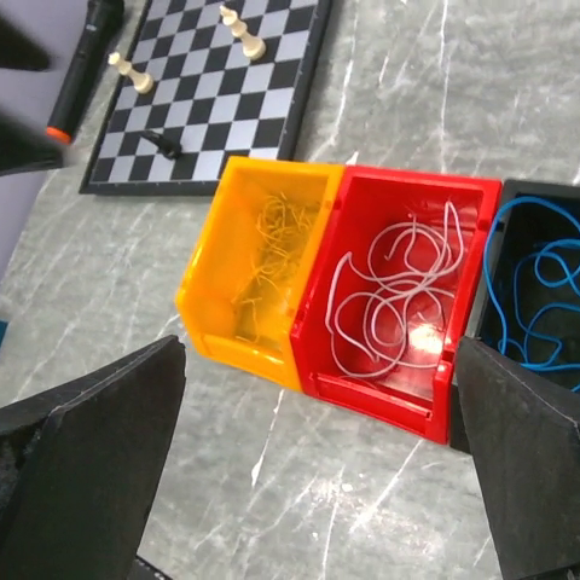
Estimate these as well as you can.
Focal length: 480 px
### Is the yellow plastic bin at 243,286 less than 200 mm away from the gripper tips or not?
no

